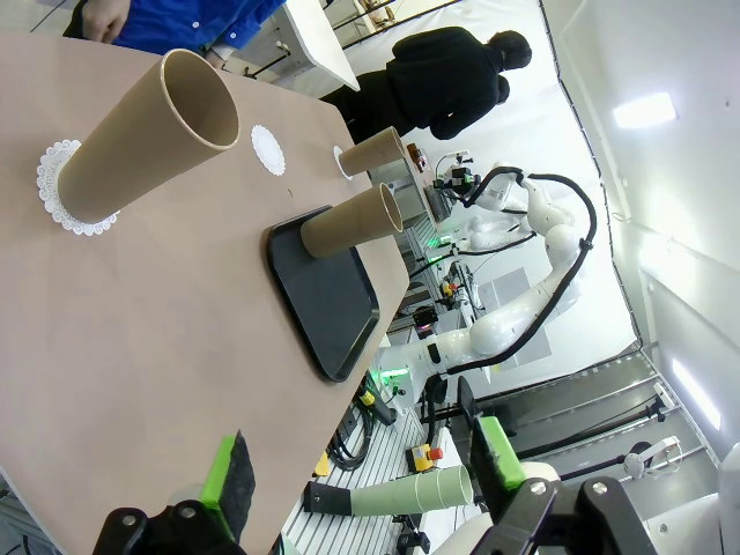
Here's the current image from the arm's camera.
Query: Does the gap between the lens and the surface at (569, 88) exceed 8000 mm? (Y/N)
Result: N
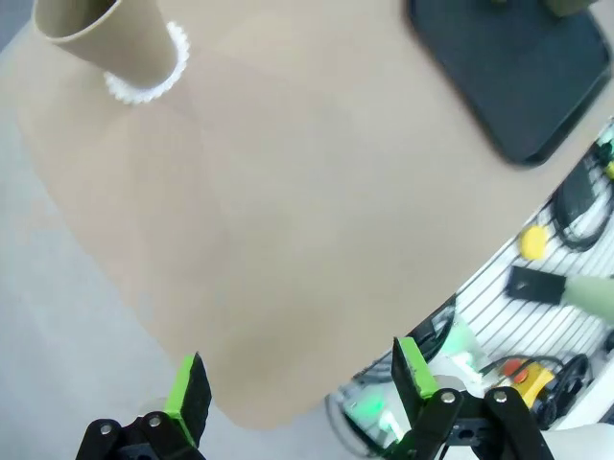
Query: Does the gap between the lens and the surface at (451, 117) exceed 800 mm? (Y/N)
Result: N
